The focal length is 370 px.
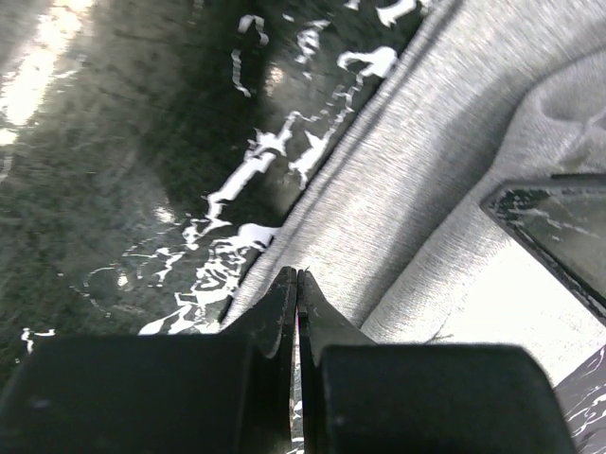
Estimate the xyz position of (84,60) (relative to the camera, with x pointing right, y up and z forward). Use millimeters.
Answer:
(-61, 47, 102)

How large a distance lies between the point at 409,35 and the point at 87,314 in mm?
161

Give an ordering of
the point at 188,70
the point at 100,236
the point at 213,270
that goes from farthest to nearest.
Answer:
the point at 213,270 → the point at 100,236 → the point at 188,70

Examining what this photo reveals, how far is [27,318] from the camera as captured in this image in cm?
14.4

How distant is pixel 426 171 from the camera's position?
0.504 ft

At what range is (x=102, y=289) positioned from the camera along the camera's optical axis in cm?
14.6

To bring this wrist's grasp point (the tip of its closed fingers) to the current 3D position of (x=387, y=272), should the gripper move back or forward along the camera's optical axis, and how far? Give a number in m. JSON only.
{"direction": "forward", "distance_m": 0.032}

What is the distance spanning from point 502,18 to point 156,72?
0.376ft

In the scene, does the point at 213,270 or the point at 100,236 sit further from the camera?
the point at 213,270

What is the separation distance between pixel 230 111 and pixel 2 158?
70 mm

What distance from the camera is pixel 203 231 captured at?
142 millimetres

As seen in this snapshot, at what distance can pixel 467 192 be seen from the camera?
0.539ft

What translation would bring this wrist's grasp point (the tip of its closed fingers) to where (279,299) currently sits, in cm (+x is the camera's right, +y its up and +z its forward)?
(-0.5, -0.1, -4.0)

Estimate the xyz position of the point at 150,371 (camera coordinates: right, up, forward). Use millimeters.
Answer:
(-13, -12, 32)

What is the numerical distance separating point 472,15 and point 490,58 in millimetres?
18

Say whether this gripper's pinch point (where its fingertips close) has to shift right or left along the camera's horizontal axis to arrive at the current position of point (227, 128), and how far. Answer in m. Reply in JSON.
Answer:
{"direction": "left", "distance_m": 0.024}

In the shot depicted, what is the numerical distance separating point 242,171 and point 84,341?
104 millimetres

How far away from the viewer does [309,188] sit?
14.3 cm

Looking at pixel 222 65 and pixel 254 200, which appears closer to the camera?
pixel 222 65

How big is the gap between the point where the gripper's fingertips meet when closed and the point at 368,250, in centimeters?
3.9

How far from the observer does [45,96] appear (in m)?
0.104

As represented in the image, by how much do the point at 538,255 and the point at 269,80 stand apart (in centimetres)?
10.4

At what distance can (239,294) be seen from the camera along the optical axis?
0.537 ft

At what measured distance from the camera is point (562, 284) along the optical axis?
11.7 cm

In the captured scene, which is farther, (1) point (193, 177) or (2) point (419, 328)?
(2) point (419, 328)

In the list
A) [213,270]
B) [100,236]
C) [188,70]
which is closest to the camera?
[188,70]

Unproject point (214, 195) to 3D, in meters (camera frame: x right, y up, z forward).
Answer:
(-0.033, 0.013, 0.135)
